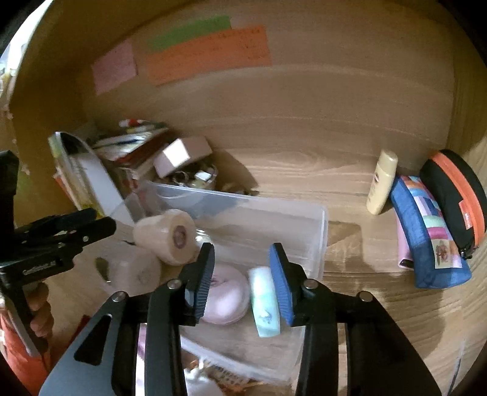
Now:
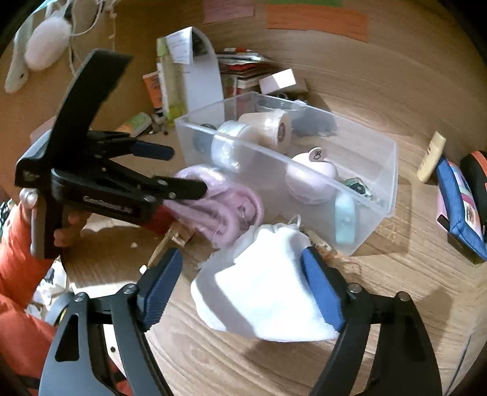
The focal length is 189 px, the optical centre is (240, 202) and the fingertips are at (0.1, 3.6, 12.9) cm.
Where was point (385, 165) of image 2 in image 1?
[313, 243]
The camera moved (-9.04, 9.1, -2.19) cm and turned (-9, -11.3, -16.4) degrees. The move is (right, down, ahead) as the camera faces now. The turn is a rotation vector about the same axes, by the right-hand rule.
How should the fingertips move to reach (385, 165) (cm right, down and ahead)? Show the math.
Same point in image 1: (313, 243)
Lens distortion: too large to triangulate
Depth by eye ≈ 20.2 cm
Right of the camera ≈ 20.2 cm
Down from the camera ≈ -5.2 cm
Offset = (right, down, depth) − fingertips = (20.2, -5.2, 20.2) − (0.1, 3.6, 12.9) = (20.1, -8.8, 7.3) cm
Between the fingers? no
